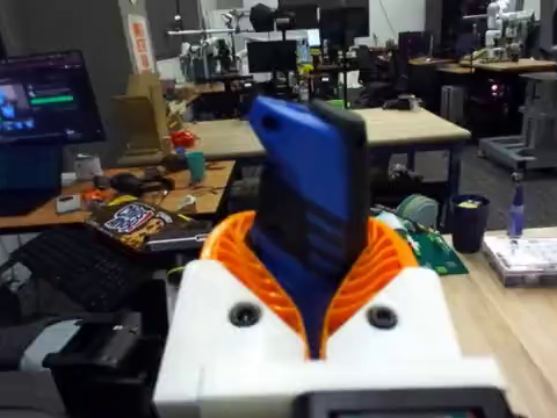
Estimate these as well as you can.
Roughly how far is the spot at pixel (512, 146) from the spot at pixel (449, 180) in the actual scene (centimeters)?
190.7 cm
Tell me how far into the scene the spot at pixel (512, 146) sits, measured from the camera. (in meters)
3.587 m
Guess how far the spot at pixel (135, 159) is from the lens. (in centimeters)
210.5 cm
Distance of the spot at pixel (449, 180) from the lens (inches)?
83.8 in
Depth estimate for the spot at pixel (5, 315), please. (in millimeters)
1515 mm
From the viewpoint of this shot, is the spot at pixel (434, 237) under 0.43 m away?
nope
